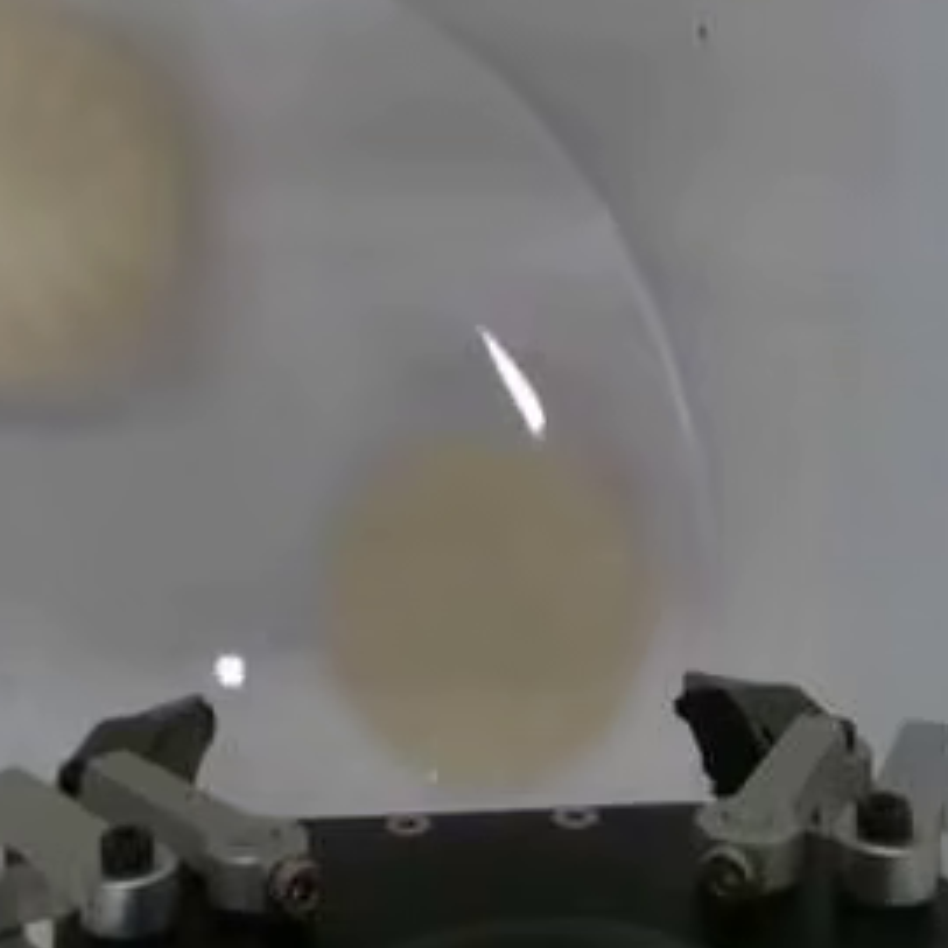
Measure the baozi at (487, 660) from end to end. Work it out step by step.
Physical size ≈ 8.6 cm
Edges: (487, 446), (487, 781)
Size in pixels = 781 − 446 = 335 px
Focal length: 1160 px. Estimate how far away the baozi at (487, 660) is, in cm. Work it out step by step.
Distance from the camera = focal length × physical size / size in pixels = 1160 × 8.6 / 335 = 29.8 cm
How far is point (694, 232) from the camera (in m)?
0.319
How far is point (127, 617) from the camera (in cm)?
26.7
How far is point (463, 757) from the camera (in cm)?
29.2
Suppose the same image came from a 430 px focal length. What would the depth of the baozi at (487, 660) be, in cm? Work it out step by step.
Distance from the camera = focal length × physical size / size in pixels = 430 × 8.6 / 335 = 11.0 cm
